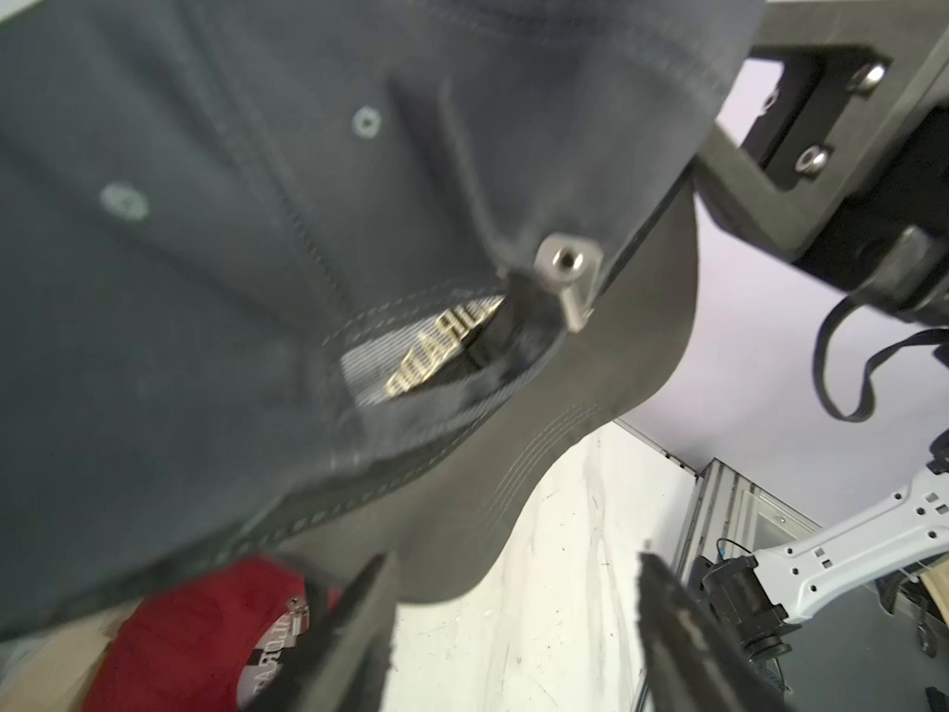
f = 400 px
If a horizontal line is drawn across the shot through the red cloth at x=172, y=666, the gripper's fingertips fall above it.
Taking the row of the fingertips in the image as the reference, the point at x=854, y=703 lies below it.
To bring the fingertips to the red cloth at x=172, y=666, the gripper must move 29 cm to the left, 28 cm down and 12 cm forward.
